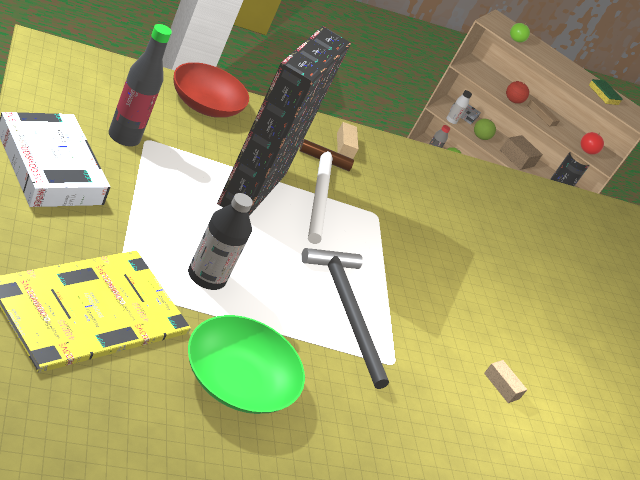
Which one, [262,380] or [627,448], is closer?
[262,380]

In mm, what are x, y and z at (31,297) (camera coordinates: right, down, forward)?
(-409, 81, 1386)

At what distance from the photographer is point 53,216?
1545 millimetres

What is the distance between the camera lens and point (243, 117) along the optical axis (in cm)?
198.4

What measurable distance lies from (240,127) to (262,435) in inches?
29.85

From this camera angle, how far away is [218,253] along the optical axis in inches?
59.78

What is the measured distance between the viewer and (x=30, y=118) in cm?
163.5

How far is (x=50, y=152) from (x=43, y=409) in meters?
0.490

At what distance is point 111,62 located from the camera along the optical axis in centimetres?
193.5

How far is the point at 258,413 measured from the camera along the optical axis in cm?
137.2

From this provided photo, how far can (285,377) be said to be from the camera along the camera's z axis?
1.469 meters

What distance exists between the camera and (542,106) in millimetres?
3339

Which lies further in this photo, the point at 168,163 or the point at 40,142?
the point at 168,163

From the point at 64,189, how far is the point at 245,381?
0.423m

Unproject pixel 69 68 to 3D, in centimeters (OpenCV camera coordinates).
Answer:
(-47.7, -32.6, 186.1)

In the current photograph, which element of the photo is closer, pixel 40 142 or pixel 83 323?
pixel 83 323

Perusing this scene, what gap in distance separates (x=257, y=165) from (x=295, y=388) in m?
0.418
